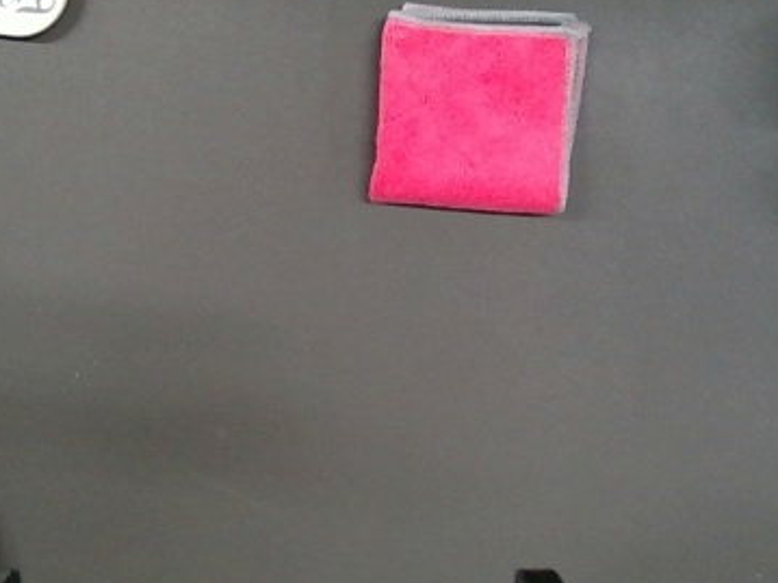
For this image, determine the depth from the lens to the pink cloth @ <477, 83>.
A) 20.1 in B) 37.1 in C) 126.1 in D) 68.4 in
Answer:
A
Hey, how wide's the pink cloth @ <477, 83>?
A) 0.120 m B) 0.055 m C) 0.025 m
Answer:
A
